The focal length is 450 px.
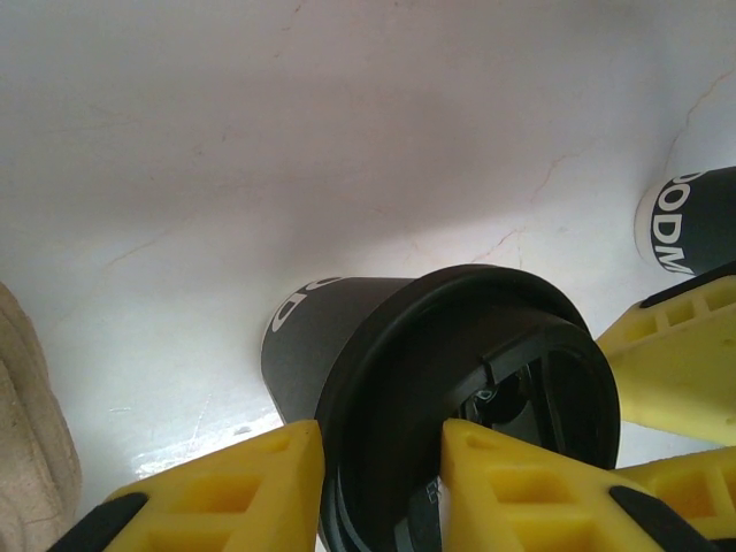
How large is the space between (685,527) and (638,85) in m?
0.315

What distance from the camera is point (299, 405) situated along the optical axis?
12.6 centimetres

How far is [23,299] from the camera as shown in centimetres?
15.6

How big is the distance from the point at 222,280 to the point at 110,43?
0.094 metres

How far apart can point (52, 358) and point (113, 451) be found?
4.3 centimetres

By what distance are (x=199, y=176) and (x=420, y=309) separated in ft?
0.391

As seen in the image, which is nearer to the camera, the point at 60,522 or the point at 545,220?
the point at 60,522

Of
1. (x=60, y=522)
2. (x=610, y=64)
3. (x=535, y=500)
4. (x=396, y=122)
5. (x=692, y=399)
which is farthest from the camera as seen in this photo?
(x=610, y=64)

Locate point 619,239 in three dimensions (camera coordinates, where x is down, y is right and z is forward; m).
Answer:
(-0.024, 0.167, 0.299)

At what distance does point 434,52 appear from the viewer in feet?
0.721

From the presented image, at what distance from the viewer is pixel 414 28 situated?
21.4 cm

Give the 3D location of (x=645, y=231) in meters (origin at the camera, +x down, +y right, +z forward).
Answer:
(-0.029, 0.184, 0.298)

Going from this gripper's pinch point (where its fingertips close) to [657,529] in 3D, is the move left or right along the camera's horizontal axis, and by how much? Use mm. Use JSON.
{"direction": "right", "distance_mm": 33}

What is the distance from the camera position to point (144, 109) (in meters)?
0.166

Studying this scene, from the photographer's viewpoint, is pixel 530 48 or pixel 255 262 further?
pixel 530 48

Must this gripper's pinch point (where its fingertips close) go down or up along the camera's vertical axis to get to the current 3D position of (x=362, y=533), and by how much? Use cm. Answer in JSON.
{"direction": "down", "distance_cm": 1.9}

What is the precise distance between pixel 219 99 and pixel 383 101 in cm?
7.5

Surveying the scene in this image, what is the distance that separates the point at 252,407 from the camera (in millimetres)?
197

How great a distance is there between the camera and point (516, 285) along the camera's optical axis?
11.5 cm

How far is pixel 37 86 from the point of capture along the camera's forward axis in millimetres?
151

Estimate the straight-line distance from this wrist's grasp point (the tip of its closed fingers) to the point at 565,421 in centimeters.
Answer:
5.3

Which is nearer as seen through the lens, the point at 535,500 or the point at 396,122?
the point at 535,500

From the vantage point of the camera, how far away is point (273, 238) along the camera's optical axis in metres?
0.194

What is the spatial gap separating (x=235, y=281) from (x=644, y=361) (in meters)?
0.150

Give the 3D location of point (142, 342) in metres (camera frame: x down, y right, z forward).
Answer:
(0.026, -0.088, 0.174)

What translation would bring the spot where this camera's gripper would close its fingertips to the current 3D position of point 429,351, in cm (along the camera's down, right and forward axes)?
(-1.9, 1.1, 0.1)

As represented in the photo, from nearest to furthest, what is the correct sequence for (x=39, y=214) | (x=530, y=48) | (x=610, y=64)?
(x=39, y=214)
(x=530, y=48)
(x=610, y=64)
